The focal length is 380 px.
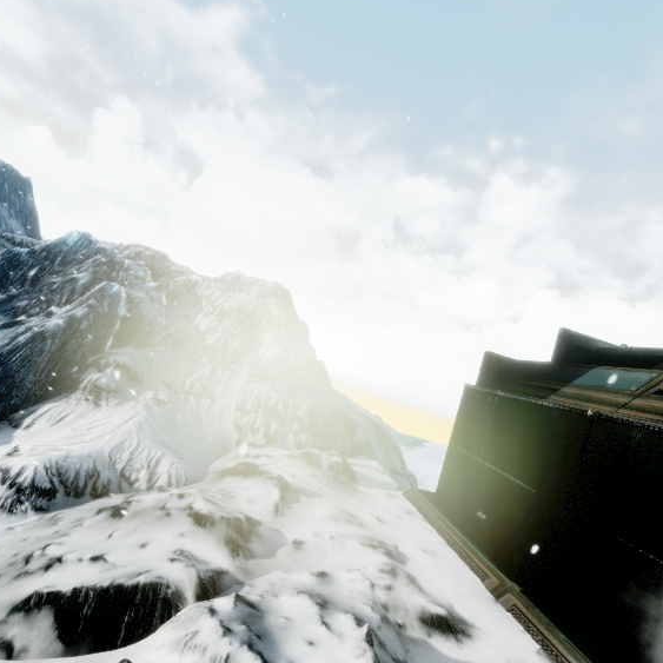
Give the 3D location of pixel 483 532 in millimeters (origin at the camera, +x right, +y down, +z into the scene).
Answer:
(2825, 3772, 6951)

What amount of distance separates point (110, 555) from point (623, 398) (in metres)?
7.29

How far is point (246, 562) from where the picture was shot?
15.1 feet

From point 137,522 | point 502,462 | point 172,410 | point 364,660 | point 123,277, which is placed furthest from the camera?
point 123,277

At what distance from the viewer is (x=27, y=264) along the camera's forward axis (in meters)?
11.3

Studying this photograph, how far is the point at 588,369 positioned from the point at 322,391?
7.46 m

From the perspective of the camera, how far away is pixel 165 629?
3.26 m

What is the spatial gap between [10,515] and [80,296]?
293 inches

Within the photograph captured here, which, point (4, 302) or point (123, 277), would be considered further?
point (123, 277)

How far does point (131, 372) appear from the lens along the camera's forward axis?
9605 millimetres

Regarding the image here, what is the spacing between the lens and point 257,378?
1102 cm

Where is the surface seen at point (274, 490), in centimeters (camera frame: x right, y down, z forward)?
(-99, 279, 647)

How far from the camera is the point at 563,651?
4.18 m

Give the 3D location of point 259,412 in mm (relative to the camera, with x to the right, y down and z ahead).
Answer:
(-1971, 2252, 10203)

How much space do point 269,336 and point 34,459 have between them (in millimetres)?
7187

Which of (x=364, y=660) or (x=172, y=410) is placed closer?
(x=364, y=660)

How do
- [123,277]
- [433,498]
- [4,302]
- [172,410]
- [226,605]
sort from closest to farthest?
1. [226,605]
2. [433,498]
3. [172,410]
4. [4,302]
5. [123,277]

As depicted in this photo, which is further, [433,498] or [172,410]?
[172,410]

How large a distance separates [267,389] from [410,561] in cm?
631

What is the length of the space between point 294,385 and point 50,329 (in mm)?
6416

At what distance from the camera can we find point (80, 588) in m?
3.46

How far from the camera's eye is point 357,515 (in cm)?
675

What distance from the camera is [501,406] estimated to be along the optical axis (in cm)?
757
